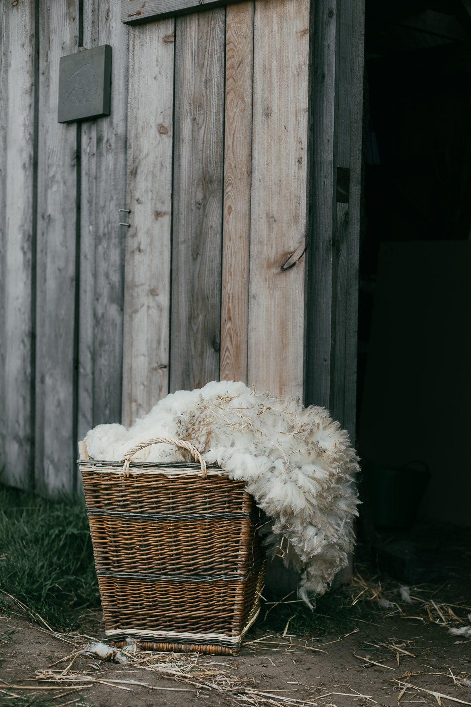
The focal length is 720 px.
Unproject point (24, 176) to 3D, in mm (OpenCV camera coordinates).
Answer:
(-1059, -889, 3600)

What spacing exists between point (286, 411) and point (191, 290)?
0.81 metres

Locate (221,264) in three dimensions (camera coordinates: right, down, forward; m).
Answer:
(-0.05, -0.34, 2.73)

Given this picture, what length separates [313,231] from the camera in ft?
8.36

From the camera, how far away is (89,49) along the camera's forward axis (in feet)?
10.6

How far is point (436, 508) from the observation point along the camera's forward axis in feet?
13.1

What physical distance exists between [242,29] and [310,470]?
1654mm

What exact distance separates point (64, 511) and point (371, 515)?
143 cm

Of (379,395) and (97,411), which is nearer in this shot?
(97,411)

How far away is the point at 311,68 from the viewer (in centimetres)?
249

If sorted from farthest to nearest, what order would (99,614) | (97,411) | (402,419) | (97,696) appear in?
(402,419), (97,411), (99,614), (97,696)

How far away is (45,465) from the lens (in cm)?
356

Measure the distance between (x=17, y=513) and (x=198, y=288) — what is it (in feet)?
4.73

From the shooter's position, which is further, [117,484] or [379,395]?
[379,395]

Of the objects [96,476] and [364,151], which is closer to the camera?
[96,476]

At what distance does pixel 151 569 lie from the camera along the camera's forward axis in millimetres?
2148

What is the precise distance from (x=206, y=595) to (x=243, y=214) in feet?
4.42

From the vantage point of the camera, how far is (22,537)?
2.93 metres

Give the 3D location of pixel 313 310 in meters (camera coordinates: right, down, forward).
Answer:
(0.28, -0.15, 2.55)

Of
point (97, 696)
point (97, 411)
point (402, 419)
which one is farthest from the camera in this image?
point (402, 419)

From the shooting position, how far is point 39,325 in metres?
3.58

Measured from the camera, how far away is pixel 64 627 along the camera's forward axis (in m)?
2.37

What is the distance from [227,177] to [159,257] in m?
0.46
